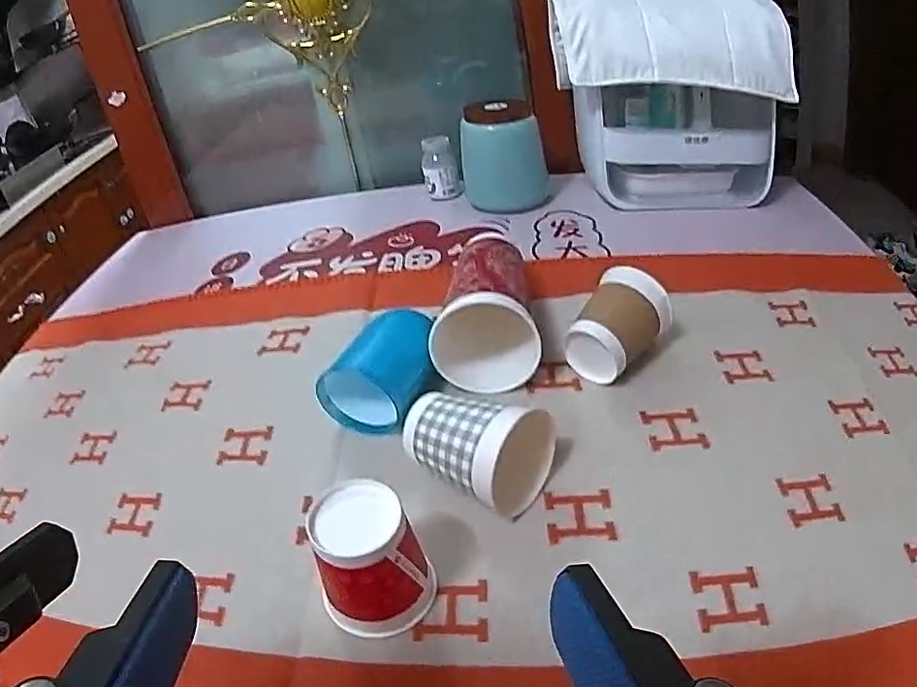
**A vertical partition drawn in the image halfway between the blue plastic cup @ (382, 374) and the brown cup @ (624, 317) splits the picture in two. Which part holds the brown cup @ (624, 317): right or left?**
right

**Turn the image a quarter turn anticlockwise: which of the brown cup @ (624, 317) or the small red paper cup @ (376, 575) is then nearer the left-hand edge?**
the brown cup

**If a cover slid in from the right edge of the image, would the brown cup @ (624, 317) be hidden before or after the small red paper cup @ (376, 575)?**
before

